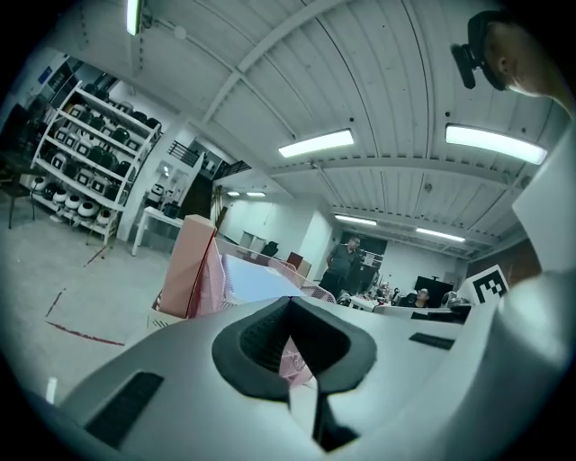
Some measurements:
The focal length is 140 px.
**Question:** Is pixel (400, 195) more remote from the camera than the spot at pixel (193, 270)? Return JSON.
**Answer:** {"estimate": true}

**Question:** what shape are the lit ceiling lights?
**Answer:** They're long, narrow rectangles.

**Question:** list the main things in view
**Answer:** gripper jaws, cardboard, pink item, shelving, ceiling lights, people, black-and-white marker

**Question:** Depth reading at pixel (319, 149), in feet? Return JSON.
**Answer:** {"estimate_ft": 5.5}

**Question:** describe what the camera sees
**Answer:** A fisheye wrist view of a workshop-like room, with dark gripper jaws up front, a pink item and a cardboard piece just beyond, loaded shelving on the left and people in the background and at the upper right.

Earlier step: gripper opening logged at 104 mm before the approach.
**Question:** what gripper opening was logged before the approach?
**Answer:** 104 mm

